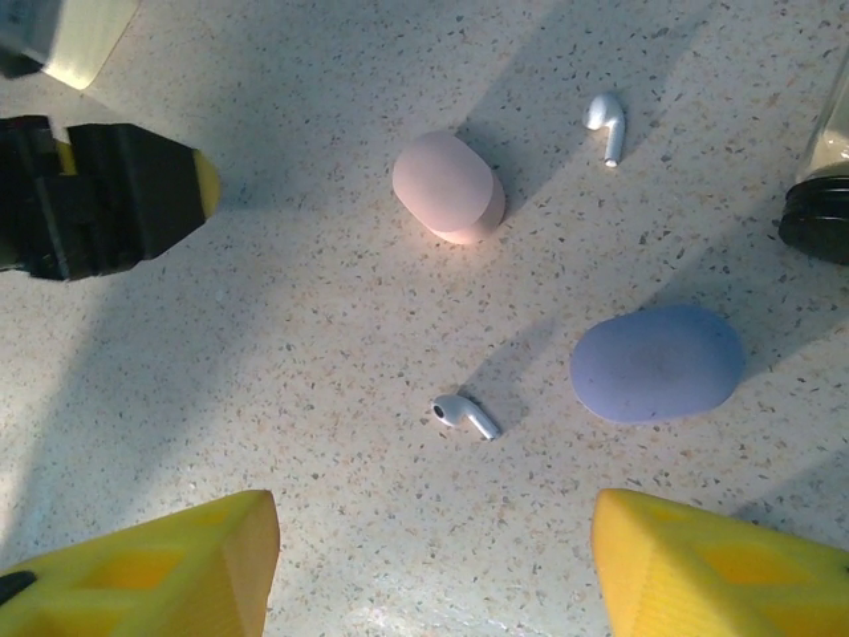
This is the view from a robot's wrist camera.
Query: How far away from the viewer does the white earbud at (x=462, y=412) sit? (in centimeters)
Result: Approximately 23.6 centimeters.
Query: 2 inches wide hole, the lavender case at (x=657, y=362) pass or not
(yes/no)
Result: Yes.
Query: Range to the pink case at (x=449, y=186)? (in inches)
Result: Approximately 9.4 inches.
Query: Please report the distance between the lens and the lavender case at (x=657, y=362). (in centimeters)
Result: Approximately 18.4 centimeters.
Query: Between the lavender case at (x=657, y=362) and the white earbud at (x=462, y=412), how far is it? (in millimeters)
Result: Approximately 88 millimeters.
